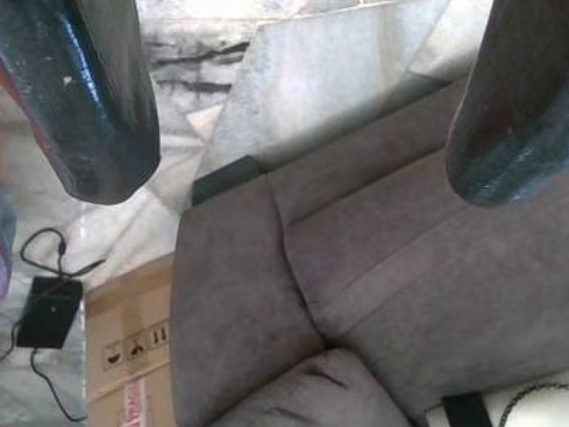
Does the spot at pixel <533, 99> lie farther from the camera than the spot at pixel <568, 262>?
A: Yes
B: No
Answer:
B
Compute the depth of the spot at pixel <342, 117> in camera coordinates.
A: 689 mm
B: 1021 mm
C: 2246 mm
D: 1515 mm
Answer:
B
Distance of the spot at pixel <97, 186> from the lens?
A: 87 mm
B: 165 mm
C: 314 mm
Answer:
A
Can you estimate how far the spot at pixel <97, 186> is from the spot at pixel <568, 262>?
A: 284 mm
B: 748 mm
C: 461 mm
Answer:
B
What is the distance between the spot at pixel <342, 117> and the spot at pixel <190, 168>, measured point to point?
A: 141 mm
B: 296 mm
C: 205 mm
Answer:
B
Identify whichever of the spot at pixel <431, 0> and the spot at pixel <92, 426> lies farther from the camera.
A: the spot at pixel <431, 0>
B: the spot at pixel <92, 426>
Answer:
B
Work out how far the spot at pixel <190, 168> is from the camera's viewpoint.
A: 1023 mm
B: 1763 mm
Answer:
A
